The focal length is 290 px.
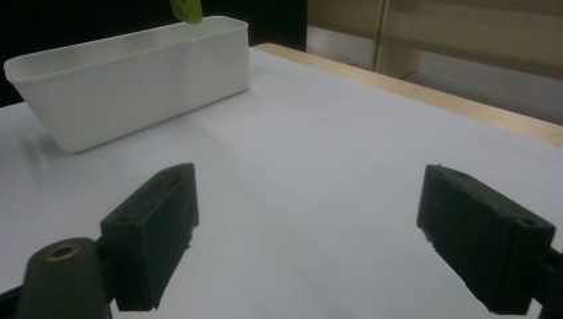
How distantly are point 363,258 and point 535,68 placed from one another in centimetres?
153.5

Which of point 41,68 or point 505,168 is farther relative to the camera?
point 41,68

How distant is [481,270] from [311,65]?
0.54 metres

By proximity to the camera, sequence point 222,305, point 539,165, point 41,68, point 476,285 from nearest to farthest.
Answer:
point 476,285 < point 222,305 < point 539,165 < point 41,68

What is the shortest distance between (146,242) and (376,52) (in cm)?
192.3

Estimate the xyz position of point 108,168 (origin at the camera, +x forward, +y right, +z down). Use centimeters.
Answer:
(31.4, -18.9, 1.0)

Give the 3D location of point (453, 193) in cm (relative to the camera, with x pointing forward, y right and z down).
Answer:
(8.2, 4.9, 1.0)

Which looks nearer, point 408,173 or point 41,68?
point 408,173

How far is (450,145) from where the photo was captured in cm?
31.8

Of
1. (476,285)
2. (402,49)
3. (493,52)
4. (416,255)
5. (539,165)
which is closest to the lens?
(476,285)

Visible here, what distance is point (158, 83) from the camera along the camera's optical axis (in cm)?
35.4

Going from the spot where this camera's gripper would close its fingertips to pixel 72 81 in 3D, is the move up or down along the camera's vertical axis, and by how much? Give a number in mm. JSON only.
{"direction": "up", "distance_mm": 87}

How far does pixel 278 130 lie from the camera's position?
358 millimetres

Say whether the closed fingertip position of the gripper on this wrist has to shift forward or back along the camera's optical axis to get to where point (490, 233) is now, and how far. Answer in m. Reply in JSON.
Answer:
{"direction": "back", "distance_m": 0.042}

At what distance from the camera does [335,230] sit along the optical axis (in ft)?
0.78

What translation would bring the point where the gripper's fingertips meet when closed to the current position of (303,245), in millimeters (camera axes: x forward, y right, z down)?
(115, 9, 61)

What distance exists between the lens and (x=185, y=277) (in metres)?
0.21

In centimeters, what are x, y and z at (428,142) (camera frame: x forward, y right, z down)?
(32.5, 16.6, -1.9)

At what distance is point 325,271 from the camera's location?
20.8cm

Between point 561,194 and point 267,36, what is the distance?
101.1cm

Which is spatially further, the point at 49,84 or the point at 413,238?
the point at 49,84

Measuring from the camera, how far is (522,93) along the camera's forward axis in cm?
182.7

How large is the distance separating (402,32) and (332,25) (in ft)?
1.59

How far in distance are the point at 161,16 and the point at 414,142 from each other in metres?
0.72

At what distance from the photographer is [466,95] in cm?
186.1

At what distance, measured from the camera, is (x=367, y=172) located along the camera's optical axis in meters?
0.29

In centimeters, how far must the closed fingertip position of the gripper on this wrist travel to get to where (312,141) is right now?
22.8
